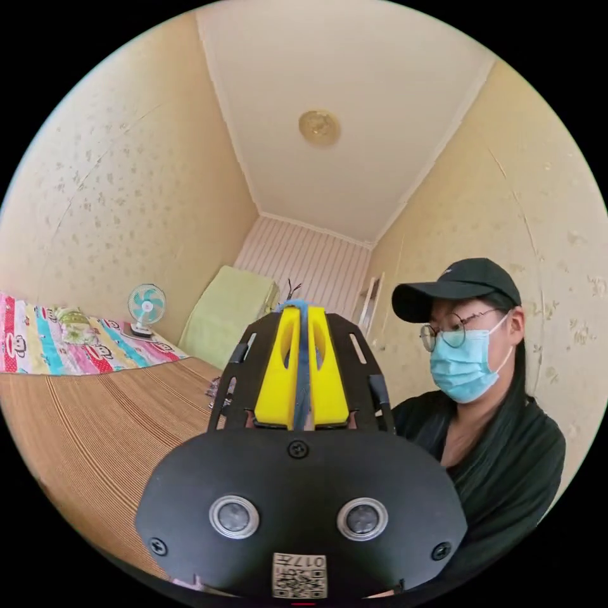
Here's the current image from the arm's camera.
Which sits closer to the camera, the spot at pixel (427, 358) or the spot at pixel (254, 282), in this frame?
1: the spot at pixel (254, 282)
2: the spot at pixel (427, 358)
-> 2: the spot at pixel (427, 358)
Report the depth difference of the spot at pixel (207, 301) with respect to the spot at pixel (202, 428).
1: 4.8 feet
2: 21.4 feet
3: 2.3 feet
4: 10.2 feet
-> 1: 4.8 feet
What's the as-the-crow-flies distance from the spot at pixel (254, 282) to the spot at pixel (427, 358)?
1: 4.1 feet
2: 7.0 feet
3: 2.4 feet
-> 2: 7.0 feet
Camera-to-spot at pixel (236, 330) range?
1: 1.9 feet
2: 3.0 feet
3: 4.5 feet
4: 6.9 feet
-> 4: 6.9 feet
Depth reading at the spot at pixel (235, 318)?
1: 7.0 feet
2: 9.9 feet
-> 1: 7.0 feet
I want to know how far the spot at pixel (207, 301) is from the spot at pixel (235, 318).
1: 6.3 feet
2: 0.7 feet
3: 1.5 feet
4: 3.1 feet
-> 3: 1.5 feet
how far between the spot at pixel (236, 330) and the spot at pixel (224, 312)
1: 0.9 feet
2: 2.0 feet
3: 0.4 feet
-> 1: 0.9 feet
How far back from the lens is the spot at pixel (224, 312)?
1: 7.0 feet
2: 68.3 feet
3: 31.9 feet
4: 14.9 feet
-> 1: 7.0 feet
